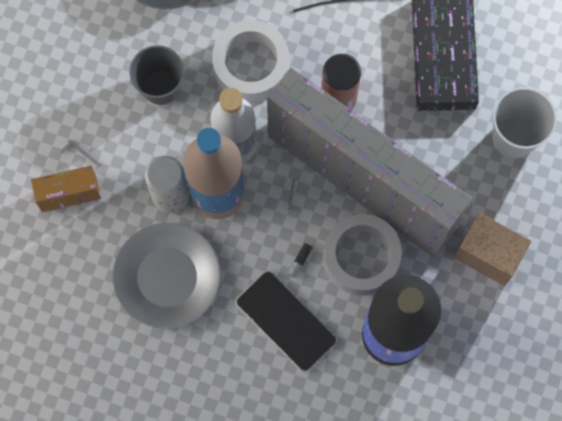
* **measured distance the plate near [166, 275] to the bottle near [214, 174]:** 0.24 m.
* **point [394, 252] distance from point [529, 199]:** 0.22 m.
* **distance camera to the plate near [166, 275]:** 2.26 m.
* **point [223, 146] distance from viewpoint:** 2.06 m.
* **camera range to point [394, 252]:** 2.22 m.
